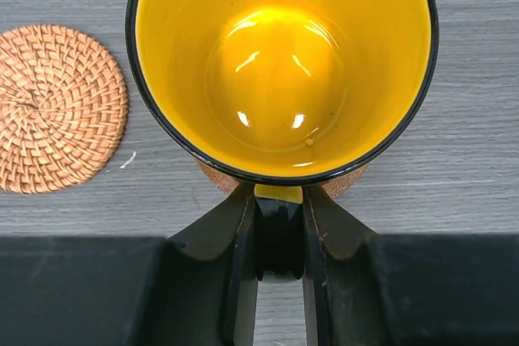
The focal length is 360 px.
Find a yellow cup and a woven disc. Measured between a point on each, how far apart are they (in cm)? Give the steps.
Yellow cup: pixel (283, 33), depth ~ 14.2 cm
Woven disc: pixel (63, 91), depth ~ 19.9 cm
Difference across the image ~ 12.5 cm
Depth difference = 19.9 - 14.2 = 5.7 cm
Straight-line distance = sqrt(difference across the image**2 + depth difference**2) = sqrt(12.5**2 + 5.7**2) = 13.7 cm
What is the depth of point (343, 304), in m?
0.05
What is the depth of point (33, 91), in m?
0.20
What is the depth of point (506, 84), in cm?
20.9
